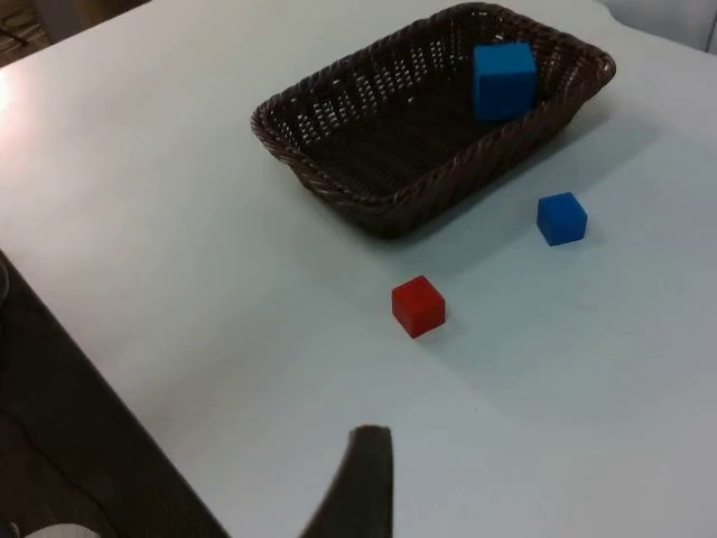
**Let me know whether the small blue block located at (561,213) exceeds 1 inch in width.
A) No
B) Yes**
B

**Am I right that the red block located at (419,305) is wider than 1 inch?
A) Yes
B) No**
A

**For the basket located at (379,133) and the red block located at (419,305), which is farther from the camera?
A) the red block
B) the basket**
B

